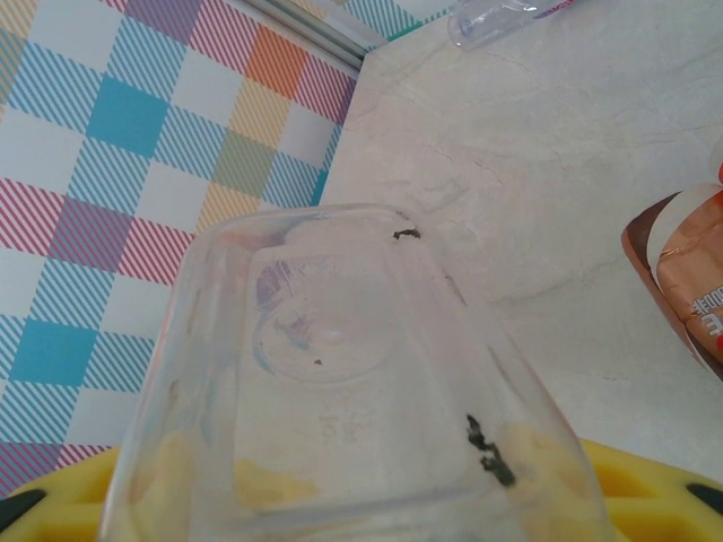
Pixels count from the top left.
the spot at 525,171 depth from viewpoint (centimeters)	39.4
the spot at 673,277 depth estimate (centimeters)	22.2
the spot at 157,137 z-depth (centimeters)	64.1
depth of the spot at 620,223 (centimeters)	31.3
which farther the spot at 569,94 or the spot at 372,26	spot at 372,26
